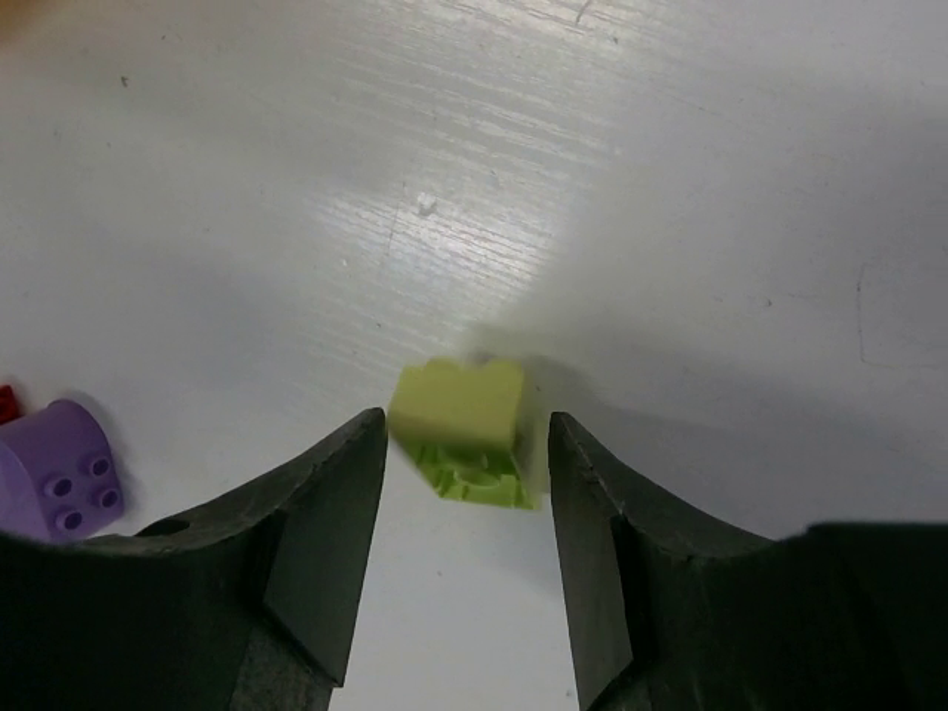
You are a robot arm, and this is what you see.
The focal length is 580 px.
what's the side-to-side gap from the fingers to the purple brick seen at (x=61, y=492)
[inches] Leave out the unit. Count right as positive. -6.5
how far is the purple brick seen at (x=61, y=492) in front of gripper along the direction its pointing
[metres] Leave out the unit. 0.022
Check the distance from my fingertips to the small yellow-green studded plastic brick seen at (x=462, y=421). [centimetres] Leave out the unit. 1.3
